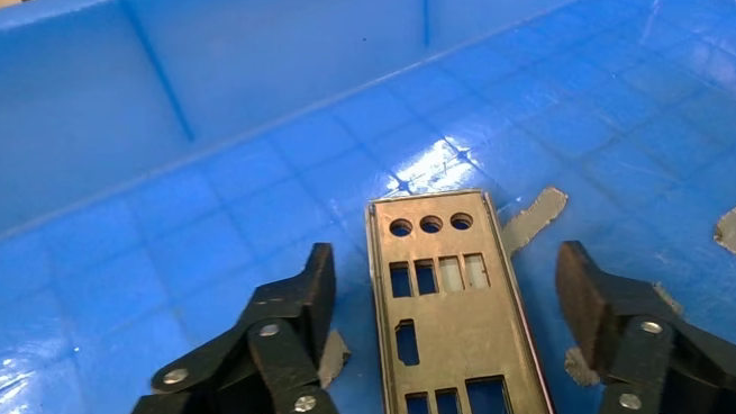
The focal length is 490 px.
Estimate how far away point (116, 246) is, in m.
0.212
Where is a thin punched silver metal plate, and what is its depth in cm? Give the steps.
Position in the image: (469, 410)
Edges: (380, 345), (529, 330)
Size in pixels = √((529 − 380)² + (345 − 330)²) = 150 px
Physical size ≈ 5.1 cm
Depth = focal length × physical size / size in pixels = 490 × 5.1 / 150 = 16.7 cm
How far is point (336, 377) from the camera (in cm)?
16.8
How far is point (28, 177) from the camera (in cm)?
20.9
